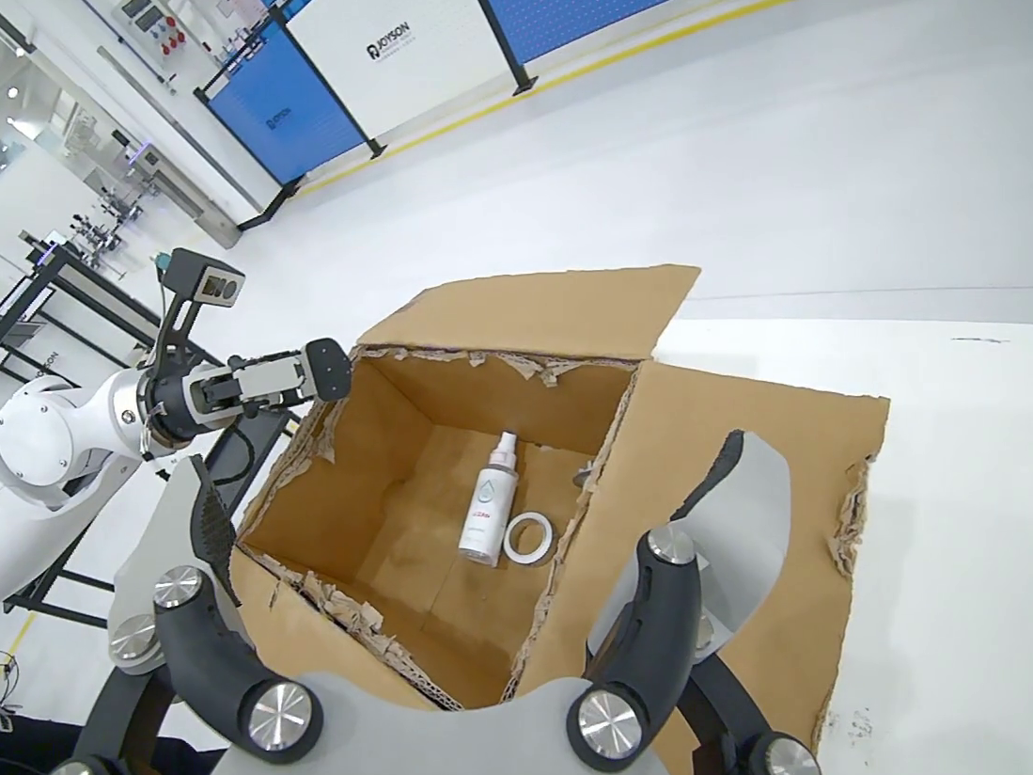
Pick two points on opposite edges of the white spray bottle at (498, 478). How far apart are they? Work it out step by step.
Actual size ≈ 13.6 cm
Edges: (476, 561), (512, 432)
Size in pixels = √((512 − 476)² + (561 − 432)²) = 134 px
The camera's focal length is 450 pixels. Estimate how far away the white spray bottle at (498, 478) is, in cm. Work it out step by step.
Distance = focal length × actual size / size in pixels = 450 × 13.6 / 134 = 45.7 cm
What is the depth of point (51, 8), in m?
2.762
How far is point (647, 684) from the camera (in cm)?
6.5
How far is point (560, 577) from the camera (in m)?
0.238
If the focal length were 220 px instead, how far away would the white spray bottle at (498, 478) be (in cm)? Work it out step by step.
Distance = focal length × actual size / size in pixels = 220 × 13.6 / 134 = 22.3 cm
